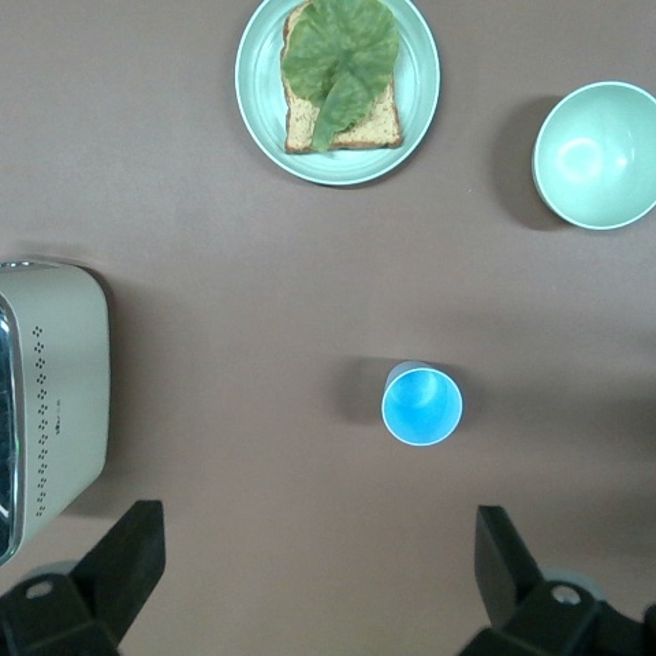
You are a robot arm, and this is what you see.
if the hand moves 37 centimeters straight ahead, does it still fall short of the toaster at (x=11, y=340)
Nope
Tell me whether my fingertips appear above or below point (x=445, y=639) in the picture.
In the picture, the fingertips are above point (x=445, y=639).
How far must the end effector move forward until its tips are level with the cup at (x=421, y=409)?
Close to 41.1 centimeters.
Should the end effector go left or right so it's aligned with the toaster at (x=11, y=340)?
Easy: left.
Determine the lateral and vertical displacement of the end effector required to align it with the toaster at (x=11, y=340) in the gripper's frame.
You'd move 25.1 centimeters to the left and 3.6 centimeters up.
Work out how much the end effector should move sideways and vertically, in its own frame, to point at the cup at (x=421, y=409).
To line the gripper up with the cup at (x=421, y=409) in its own frame, it should move 8.3 centimeters to the right and 5.6 centimeters down.
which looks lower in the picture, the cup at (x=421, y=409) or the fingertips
The fingertips are lower in the picture.
